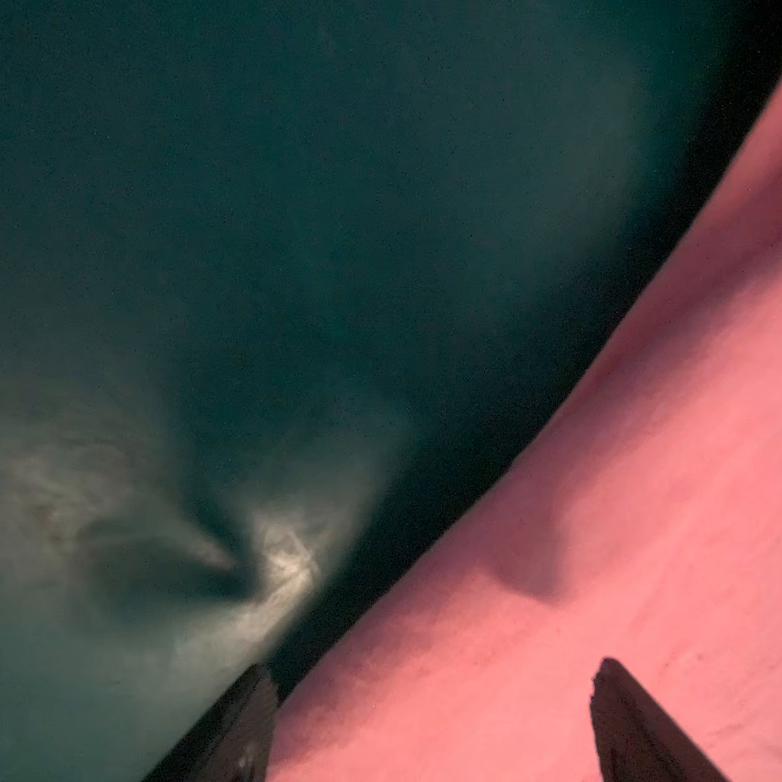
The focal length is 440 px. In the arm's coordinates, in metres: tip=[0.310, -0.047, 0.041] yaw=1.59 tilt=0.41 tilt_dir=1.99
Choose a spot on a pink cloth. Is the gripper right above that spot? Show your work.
Pink cloth: pixel (775, 517)
Where the gripper would land: (395, 598)
Error right in the picture ≈ 0.152 m
Error up in the picture ≈ -0.009 m (as if seen from straight overhead; perspective puts the point's pixel above the landing spot)
Picture right, in the arm's axes = (cos(yaw), sin(yaw)) = (cos(1.59), sin(1.59)) = (-0.019, 1.000)
Picture up, in the arm's axes = (-sin(yaw), cos(yaw)) = (-1.000, -0.019)
Move = error right × picture right + error up × picture up = 0.152 × (-0.019, 1.000) + (-0.009) × (-1.000, -0.019) = (0.006, 0.152) m
Target = tip + move = (0.310, -0.047) + (0.006, 0.152) = (0.316, 0.105) m
Length of the move = √(0.006² + 0.152²) = 0.152 m
Lined up (within 0.02 m)? 0.152 ≥ 0.02, so no
